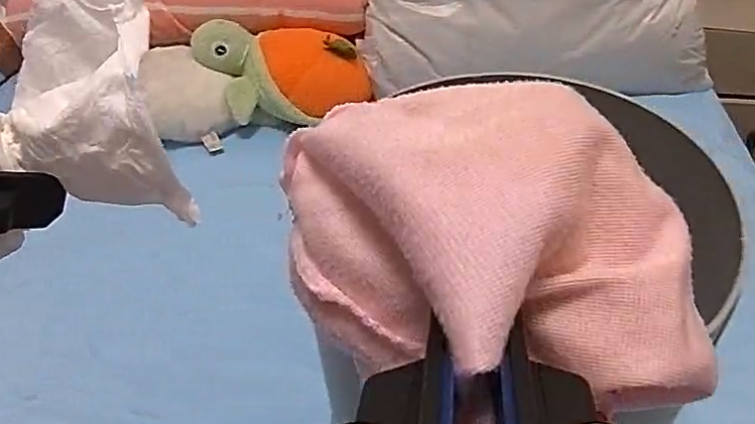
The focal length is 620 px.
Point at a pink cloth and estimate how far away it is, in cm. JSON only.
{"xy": [481, 202], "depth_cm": 11.2}
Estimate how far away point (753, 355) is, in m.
0.547
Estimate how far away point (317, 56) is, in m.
0.758
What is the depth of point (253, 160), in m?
0.733
